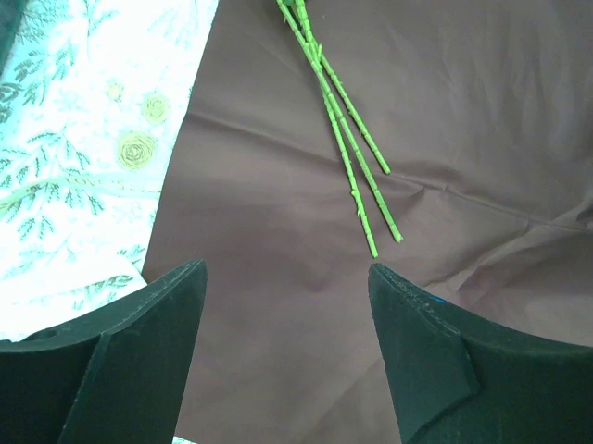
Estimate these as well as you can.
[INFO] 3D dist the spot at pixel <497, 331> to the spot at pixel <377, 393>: 0.293 m
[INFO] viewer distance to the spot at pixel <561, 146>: 0.325 m
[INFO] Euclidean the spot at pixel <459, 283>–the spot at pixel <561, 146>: 0.154 m
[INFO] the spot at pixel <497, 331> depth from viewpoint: 0.079 m
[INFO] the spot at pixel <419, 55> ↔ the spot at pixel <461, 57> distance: 0.038 m
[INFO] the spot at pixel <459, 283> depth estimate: 0.332 m
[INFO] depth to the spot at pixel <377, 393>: 0.336 m
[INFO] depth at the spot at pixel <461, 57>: 0.318 m
